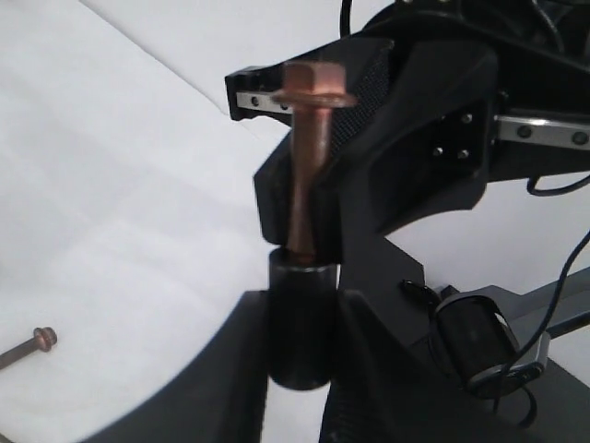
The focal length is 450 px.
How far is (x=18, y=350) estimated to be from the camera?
0.333m

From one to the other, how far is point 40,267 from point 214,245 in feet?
0.596

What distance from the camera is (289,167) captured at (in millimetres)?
104

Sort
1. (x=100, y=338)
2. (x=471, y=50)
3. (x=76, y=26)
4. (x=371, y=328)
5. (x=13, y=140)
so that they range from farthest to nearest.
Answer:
1. (x=76, y=26)
2. (x=13, y=140)
3. (x=100, y=338)
4. (x=471, y=50)
5. (x=371, y=328)

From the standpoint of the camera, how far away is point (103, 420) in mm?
337

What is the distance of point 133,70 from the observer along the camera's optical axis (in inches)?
26.36

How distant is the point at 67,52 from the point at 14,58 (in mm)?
80

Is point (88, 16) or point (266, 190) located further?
point (88, 16)

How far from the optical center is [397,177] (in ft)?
0.481

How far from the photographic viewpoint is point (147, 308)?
1.375 ft

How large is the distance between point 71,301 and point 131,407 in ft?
0.331

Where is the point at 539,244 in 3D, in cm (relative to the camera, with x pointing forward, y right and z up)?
(69.4, 36.8, -6.4)

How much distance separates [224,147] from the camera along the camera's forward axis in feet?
2.214

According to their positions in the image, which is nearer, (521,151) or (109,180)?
(521,151)

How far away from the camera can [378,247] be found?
2.417 ft

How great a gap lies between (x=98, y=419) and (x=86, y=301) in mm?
98

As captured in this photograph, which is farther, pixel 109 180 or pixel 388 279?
pixel 388 279

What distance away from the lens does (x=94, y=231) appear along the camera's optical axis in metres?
0.443

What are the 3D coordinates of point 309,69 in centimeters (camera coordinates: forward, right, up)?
(8.8, 0.3, 2.5)

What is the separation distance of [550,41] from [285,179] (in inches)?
4.09

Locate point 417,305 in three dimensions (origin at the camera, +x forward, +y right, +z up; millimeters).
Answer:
(687, 182, -156)

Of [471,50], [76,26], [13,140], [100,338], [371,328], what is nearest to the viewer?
[371,328]

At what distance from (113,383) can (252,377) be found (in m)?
0.324
